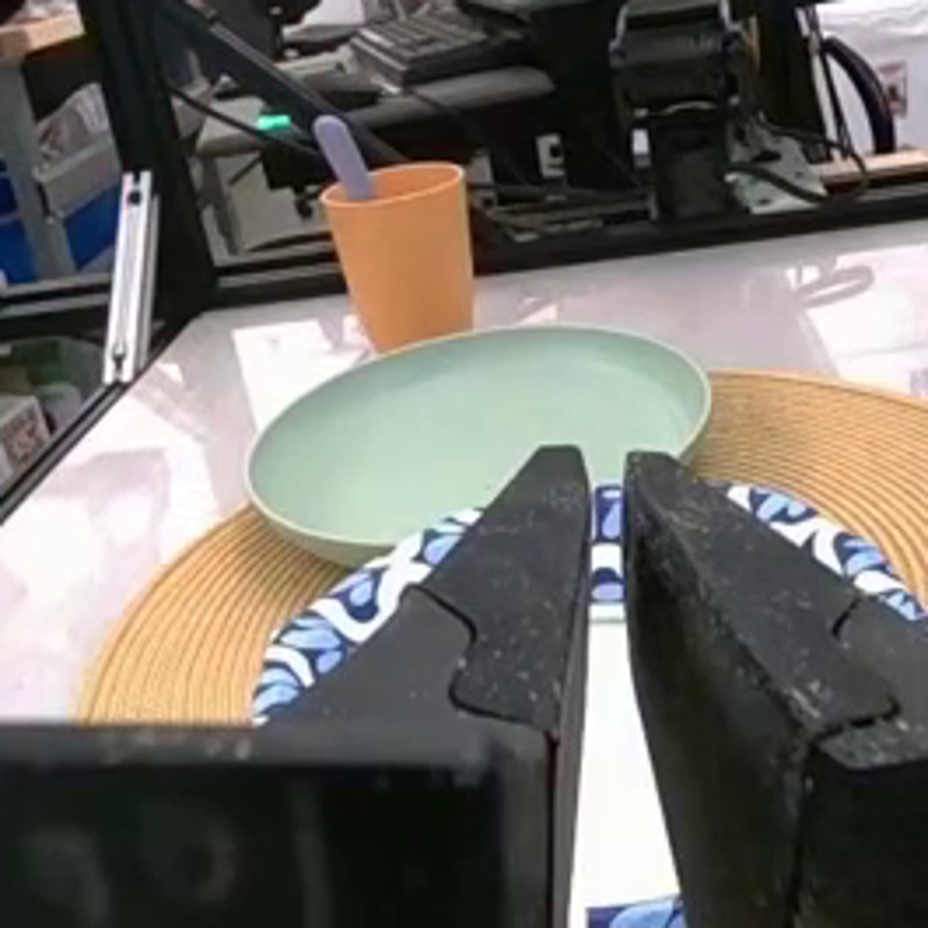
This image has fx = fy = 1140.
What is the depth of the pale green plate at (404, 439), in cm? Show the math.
Real span: about 20.4 cm
Edges: (255, 496), (689, 359)
Span in pixels = sqrt((689 - 255)^2 + (496 - 359)^2) = 455 px
Distance = focal length * real span / span in pixels = 1140 * 20.4 / 455 = 51.1 cm
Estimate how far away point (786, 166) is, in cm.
86.6
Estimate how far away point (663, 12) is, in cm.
73.2
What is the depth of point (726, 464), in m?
0.479
